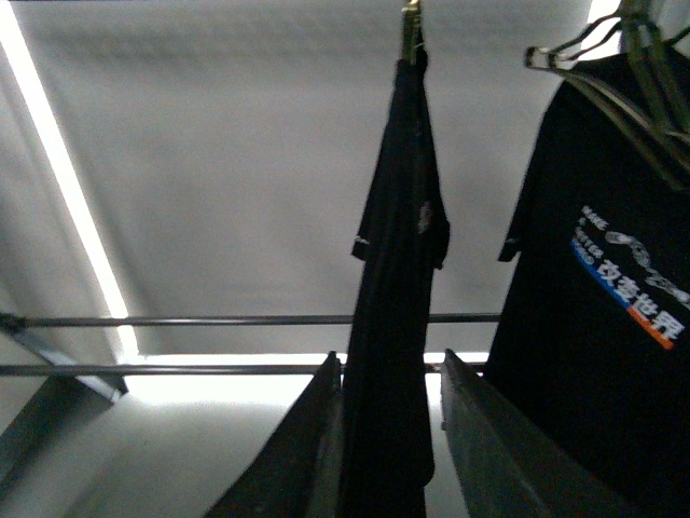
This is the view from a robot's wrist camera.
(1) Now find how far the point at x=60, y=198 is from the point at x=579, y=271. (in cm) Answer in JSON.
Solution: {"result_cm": 142.1}
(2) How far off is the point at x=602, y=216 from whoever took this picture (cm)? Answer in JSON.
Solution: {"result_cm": 59.3}
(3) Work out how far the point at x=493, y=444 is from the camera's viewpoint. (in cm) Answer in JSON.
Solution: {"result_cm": 7.3}
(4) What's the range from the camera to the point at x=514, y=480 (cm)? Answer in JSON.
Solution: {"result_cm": 6.7}
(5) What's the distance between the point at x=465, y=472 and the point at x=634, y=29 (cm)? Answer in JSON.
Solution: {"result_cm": 50.9}
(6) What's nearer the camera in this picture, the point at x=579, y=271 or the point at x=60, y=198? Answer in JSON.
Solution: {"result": "point at x=579, y=271"}
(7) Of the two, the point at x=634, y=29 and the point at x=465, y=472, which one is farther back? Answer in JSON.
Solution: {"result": "point at x=634, y=29"}
